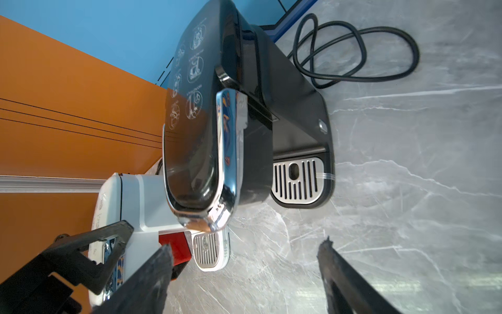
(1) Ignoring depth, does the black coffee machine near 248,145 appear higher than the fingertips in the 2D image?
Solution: yes
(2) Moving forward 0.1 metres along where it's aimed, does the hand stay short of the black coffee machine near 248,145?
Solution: no
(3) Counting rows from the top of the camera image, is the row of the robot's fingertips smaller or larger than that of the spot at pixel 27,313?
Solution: smaller
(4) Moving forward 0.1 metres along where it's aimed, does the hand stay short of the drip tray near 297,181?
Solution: yes
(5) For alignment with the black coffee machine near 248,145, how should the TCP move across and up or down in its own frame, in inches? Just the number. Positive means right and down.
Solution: 0.1, -1.0
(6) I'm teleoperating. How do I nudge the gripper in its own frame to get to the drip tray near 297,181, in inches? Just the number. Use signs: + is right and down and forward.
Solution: 3.5, 3.6, 7.7
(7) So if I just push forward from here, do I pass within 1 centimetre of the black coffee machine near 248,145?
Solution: no
